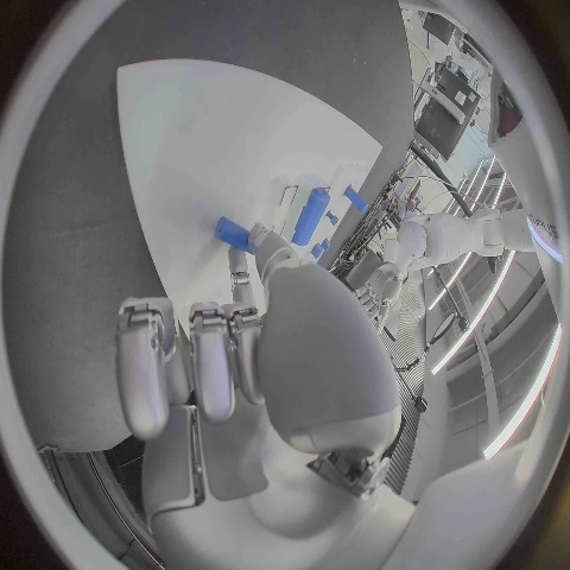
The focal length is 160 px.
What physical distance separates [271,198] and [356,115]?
0.466 ft

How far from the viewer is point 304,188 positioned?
0.159 metres

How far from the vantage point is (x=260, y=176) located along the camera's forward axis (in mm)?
122

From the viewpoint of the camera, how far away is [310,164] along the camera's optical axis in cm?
15.1

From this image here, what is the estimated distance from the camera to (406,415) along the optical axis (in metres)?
1.050

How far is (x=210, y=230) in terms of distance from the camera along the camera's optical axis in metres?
0.123

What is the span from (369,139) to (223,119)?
24.3 cm

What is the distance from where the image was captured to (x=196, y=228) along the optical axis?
11.1 cm

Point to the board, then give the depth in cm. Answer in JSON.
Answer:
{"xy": [202, 132], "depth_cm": 7.0}

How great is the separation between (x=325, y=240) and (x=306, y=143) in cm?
23.5

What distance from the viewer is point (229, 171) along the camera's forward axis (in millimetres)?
100

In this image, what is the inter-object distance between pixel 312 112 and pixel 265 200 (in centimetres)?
7.9

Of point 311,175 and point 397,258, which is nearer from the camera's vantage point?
point 311,175

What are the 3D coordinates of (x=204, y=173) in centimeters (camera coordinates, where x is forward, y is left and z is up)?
(8.8, 4.9, 5.7)

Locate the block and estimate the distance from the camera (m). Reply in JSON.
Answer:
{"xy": [309, 216], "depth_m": 0.176}

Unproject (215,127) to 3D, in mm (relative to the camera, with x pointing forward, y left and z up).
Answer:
(73, 38, 74)

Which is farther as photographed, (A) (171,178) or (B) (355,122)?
(B) (355,122)

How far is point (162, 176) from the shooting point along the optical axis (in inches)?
2.73

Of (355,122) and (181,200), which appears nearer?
(181,200)
